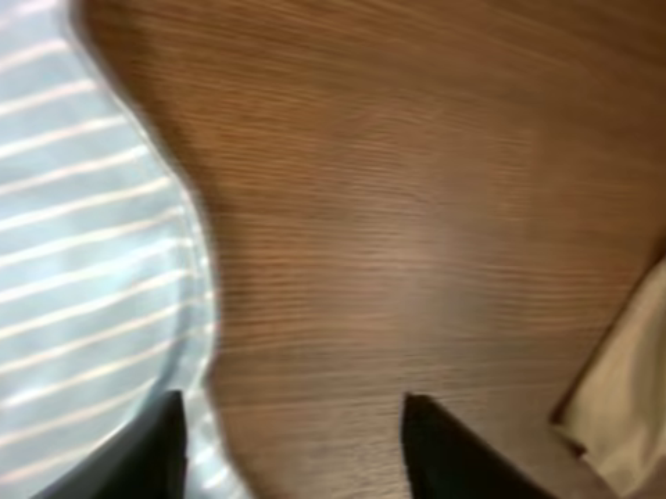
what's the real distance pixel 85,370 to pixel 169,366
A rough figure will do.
That's roughly 3 centimeters.

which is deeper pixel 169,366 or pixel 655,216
Pixel 655,216 is more distant.

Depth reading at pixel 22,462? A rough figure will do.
That's 13 centimeters.

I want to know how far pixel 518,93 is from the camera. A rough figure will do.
Estimated at 21 centimeters.

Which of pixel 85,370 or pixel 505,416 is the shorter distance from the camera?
pixel 85,370

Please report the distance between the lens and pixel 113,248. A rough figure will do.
It's about 14 centimeters away.

